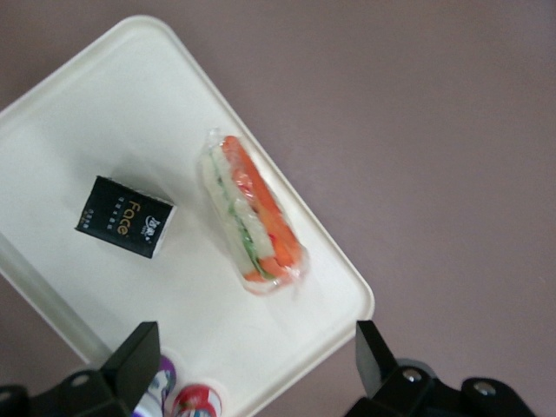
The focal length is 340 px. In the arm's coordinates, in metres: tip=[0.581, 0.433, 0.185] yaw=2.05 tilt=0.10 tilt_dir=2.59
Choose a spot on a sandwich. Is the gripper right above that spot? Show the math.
Sandwich: at (254, 213)
Spot straight below the gripper: (258, 272)
Offset right in the image: about -0.002 m
Offset up in the image: about 0.043 m
Image right, in the arm's axes = (cos(yaw), sin(yaw)) = (cos(2.05), sin(2.05)) = (-0.461, 0.887)
Image up, in the arm's axes = (-sin(yaw), cos(yaw)) = (-0.887, -0.461)
Move = offset right * image right + offset up * image up = -0.002 * (-0.461, 0.887) + 0.043 * (-0.887, -0.461) = (-0.037, -0.022) m
Target = tip + move = (0.581, 0.433) + (-0.037, -0.022) = (0.544, 0.411) m
Distance to move = sqrt((-0.037)^2 + (-0.022)^2) = 0.043 m
Lined up (within 0.02 m)? 0.043 >= 0.02, so no
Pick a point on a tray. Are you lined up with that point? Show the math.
Tray: at (96, 114)
Spot straight below the gripper: (258, 272)
Offset right in the image: about -0.150 m
Offset up in the image: about 0.135 m
Image right, in the arm's axes = (cos(yaw), sin(yaw)) = (cos(2.05), sin(2.05)) = (-0.461, 0.887)
Image up, in the arm's axes = (-sin(yaw), cos(yaw)) = (-0.887, -0.461)
Move = offset right * image right + offset up * image up = -0.150 * (-0.461, 0.887) + 0.135 * (-0.887, -0.461) = (-0.051, -0.195) m
Target = tip + move = (0.581, 0.433) + (-0.051, -0.195) = (0.530, 0.238) m
Distance to move = sqrt((-0.051)^2 + (-0.195)^2) = 0.202 m
Lined up (within 0.02 m)? 0.202 >= 0.02, so no
